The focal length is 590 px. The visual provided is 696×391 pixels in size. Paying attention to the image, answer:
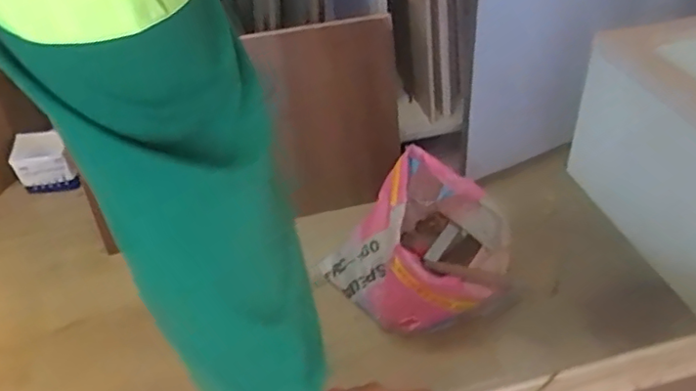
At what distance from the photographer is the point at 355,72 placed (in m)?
1.228

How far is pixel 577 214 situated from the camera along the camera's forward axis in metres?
1.156

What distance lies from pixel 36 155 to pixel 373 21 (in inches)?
31.65

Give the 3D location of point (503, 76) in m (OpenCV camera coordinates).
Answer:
(0.285, -0.217, 1.073)

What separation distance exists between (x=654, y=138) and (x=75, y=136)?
0.616m

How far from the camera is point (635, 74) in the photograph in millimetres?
691

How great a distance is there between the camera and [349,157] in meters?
1.298

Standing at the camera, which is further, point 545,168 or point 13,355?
point 545,168

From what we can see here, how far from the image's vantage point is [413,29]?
1.296 meters

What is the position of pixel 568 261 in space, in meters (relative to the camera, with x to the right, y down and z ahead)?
(0.449, 0.134, 1.197)

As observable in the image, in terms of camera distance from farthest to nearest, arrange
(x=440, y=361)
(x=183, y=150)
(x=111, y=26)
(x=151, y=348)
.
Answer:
1. (x=151, y=348)
2. (x=440, y=361)
3. (x=183, y=150)
4. (x=111, y=26)

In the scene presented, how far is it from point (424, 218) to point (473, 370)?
0.320 metres

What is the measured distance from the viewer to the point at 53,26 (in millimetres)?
230

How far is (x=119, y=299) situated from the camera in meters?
1.142

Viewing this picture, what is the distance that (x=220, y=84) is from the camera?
0.933 feet

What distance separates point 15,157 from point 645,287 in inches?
52.43

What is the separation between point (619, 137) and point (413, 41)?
26.48 inches

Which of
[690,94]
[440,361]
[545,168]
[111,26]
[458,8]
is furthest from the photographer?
[545,168]

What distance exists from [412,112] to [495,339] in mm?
644

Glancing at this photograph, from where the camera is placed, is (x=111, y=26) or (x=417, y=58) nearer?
(x=111, y=26)

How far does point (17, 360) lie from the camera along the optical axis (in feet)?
3.592

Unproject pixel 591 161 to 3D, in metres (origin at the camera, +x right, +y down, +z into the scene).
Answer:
(0.329, -0.045, 0.792)

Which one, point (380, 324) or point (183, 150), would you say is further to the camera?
point (380, 324)
